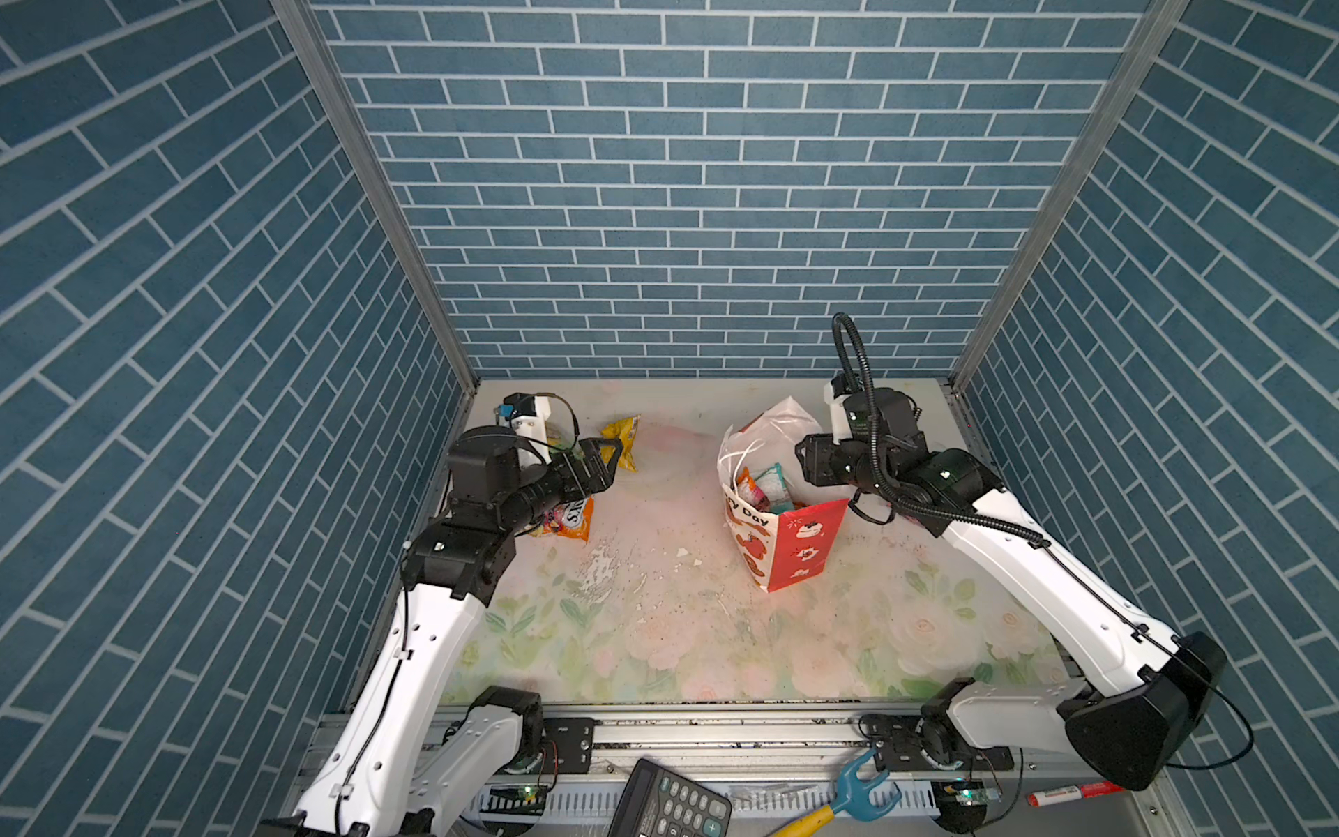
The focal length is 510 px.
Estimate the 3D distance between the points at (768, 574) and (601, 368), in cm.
67.6
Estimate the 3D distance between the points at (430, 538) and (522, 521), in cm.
10.1
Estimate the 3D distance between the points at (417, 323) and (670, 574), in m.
0.736
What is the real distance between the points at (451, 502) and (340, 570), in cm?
45.6
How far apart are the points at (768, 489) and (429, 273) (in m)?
0.818
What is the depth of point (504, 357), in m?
1.240
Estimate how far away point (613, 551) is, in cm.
96.1
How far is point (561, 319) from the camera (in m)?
1.151
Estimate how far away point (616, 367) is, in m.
1.272
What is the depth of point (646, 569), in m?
0.938
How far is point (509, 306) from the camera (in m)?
1.128
